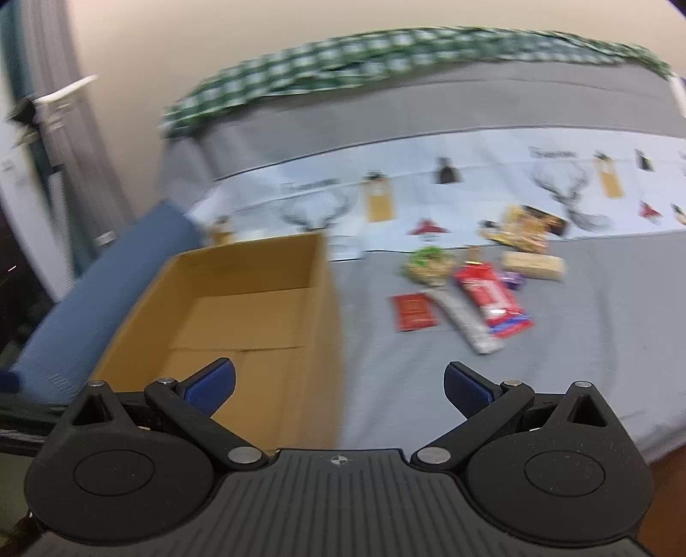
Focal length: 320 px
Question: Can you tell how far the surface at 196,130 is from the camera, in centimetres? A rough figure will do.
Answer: 67 centimetres

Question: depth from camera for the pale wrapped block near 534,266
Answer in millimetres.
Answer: 467 millimetres

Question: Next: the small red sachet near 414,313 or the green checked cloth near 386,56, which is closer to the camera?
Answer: the small red sachet

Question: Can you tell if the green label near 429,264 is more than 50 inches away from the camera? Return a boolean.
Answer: false

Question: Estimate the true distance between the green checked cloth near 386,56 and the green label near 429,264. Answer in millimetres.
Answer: 503 millimetres

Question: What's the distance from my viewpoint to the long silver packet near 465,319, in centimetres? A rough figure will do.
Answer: 44 centimetres

